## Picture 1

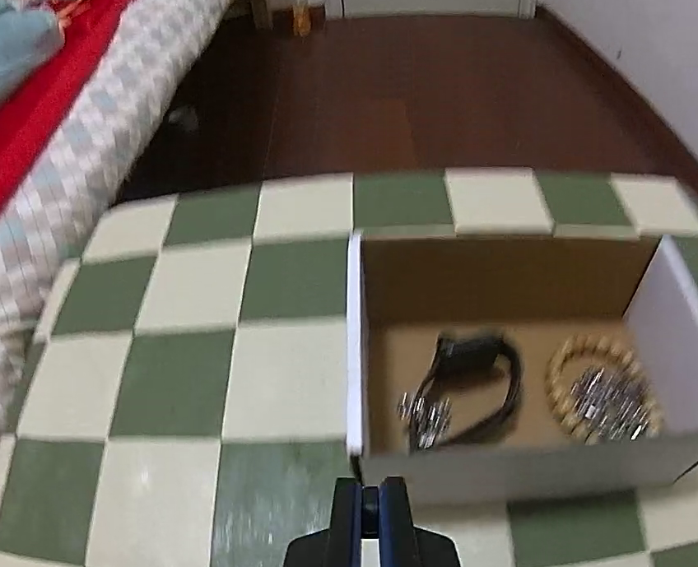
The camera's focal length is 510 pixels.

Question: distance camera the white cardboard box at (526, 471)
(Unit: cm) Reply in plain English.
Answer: 19.9 centimeters, roughly.

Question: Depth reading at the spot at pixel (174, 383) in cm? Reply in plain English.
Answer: The depth is 29.7 centimeters.

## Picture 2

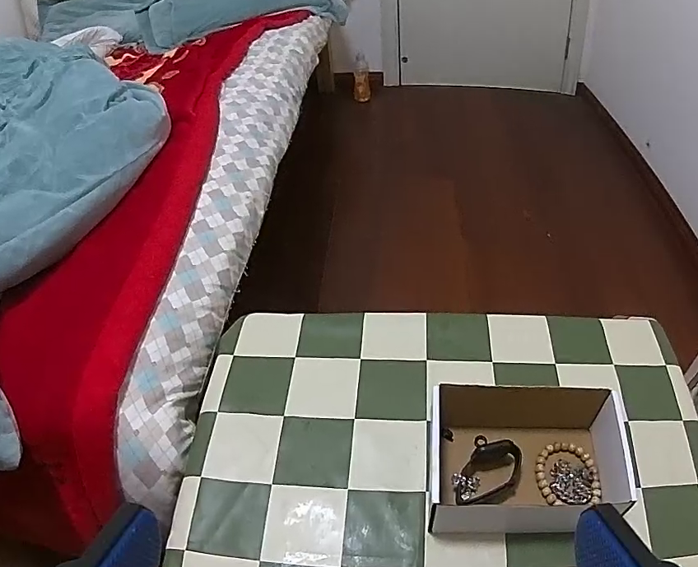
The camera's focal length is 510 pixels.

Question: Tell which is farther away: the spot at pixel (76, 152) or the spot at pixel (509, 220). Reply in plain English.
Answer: The spot at pixel (509, 220) is more distant.

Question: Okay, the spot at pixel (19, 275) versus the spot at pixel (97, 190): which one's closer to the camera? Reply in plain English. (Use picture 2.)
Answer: The spot at pixel (19, 275), I think.

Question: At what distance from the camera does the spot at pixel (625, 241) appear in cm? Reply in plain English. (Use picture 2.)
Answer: 141.5 centimeters, roughly.

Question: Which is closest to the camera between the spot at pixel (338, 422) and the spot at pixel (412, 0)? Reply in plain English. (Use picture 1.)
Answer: Should be the spot at pixel (338, 422).

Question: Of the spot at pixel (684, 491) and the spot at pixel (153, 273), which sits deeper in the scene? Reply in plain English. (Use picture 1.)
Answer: The spot at pixel (153, 273) is farther.

